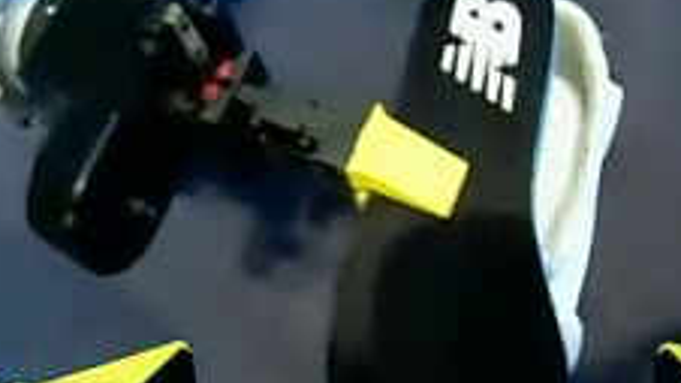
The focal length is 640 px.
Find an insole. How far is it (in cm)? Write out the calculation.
Location: (444, 348)
Edge pixels: (342, 272), (543, 272)
Size in pixels = 543 - 342 = 201 px
True size ≈ 7.1 cm
Distance from the camera = focal length * true size / size in pixels = 640 * 7.1 / 201 = 22.6 cm
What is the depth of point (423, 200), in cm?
22.0
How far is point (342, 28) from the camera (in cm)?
50.0
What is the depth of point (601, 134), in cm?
35.3
